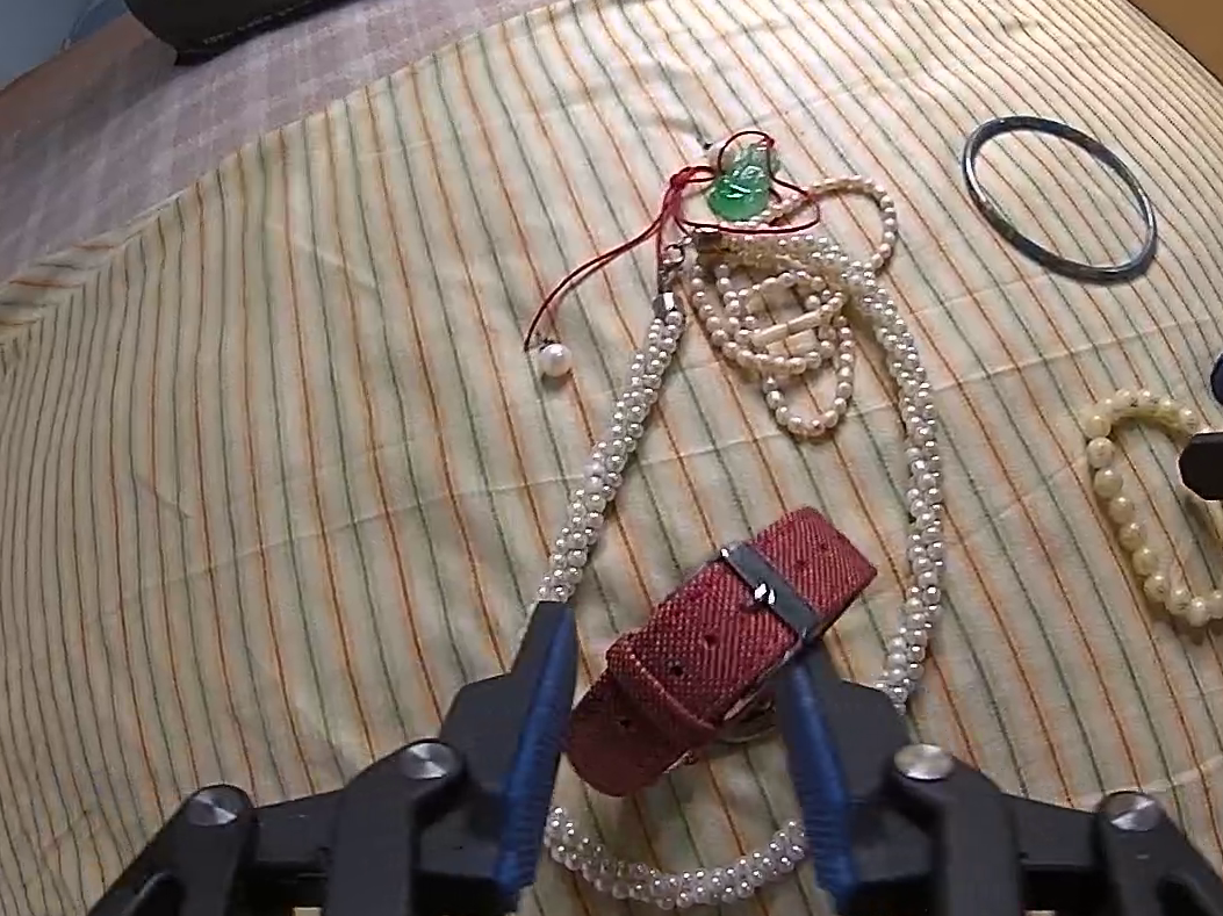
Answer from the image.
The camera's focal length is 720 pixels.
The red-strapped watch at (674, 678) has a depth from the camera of 101 mm.
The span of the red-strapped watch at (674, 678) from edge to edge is 20 mm.
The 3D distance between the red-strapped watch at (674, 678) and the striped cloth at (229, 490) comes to 144 mm.
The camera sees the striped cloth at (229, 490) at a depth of 173 mm.
